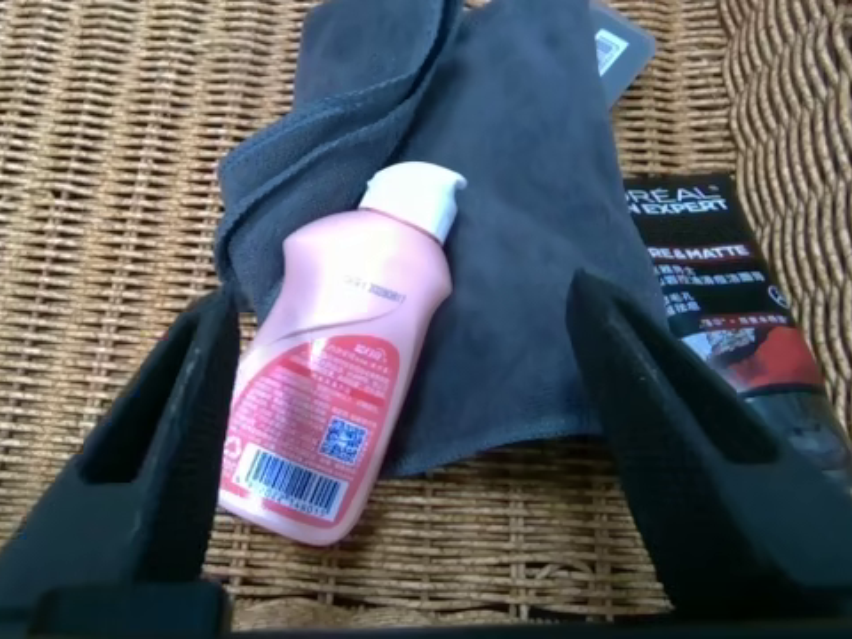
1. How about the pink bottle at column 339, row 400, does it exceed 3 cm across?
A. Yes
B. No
A. Yes
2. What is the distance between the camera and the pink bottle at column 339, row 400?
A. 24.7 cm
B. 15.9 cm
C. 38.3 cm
B. 15.9 cm
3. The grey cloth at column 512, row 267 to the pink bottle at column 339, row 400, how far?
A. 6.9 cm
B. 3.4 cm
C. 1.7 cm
A. 6.9 cm
